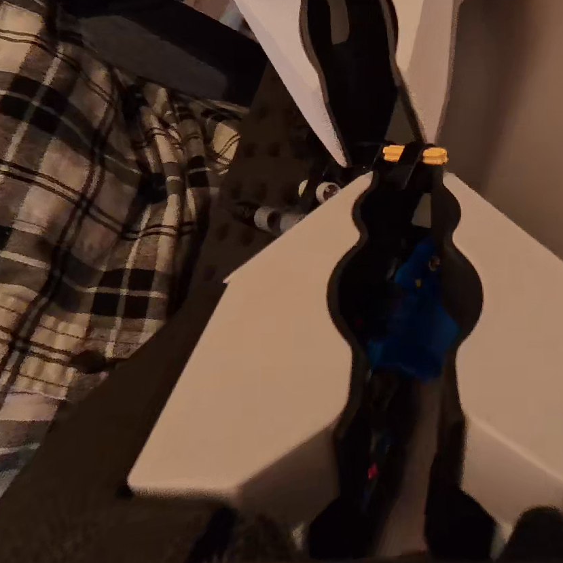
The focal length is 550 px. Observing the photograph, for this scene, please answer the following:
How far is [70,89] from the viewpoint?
304 millimetres

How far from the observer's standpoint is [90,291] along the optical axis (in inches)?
11.07

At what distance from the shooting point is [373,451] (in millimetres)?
173

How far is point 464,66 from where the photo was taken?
0.199 metres

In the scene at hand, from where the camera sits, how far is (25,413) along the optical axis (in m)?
0.258

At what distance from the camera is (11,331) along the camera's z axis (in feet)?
0.837

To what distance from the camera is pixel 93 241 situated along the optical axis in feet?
0.939
